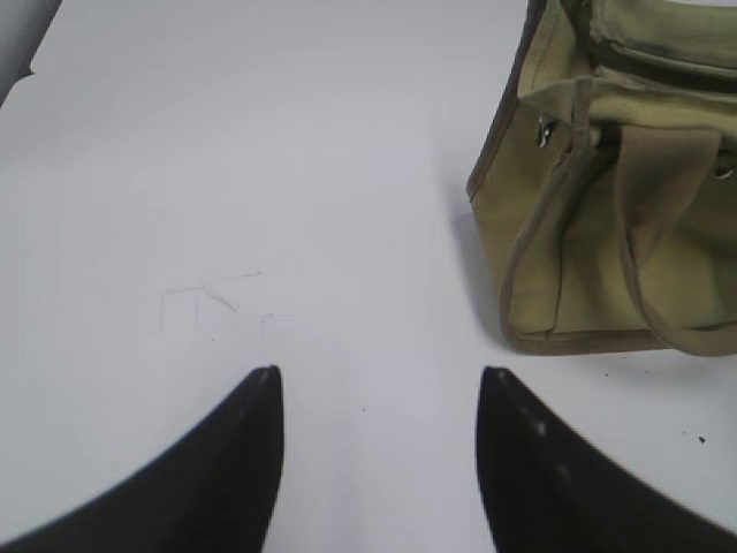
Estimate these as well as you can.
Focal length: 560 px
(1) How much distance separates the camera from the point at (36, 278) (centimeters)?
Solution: 29.4 centimeters.
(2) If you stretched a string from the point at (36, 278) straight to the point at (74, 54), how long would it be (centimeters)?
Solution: 22.9 centimeters.
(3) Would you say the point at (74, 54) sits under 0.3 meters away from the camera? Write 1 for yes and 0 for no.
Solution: 0
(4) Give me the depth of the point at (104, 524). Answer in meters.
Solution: 0.065 meters.
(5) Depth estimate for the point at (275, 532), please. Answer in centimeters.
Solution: 21.6 centimeters.
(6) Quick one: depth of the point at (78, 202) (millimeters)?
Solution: 332 millimeters.
